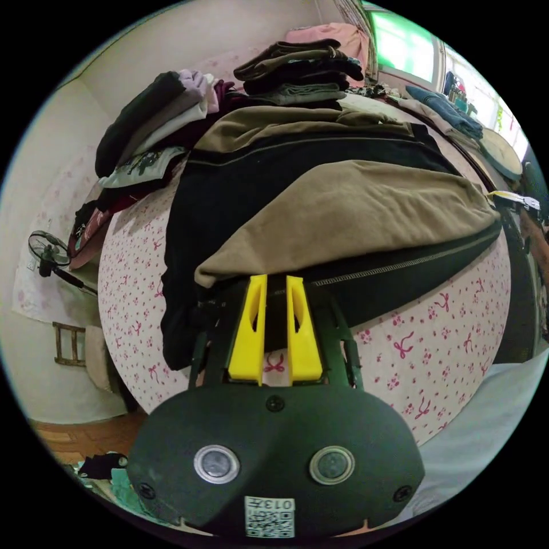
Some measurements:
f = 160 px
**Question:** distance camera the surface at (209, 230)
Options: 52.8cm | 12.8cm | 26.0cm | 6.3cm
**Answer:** 26.0cm

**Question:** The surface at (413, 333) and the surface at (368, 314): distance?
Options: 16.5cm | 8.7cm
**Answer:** 8.7cm

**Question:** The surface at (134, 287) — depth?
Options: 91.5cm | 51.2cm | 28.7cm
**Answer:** 28.7cm

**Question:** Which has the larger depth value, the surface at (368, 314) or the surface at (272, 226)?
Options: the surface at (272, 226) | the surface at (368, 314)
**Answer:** the surface at (272, 226)

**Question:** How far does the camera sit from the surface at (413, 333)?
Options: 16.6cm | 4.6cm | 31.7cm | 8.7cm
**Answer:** 16.6cm

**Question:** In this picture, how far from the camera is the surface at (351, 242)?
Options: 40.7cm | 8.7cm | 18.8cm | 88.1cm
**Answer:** 18.8cm

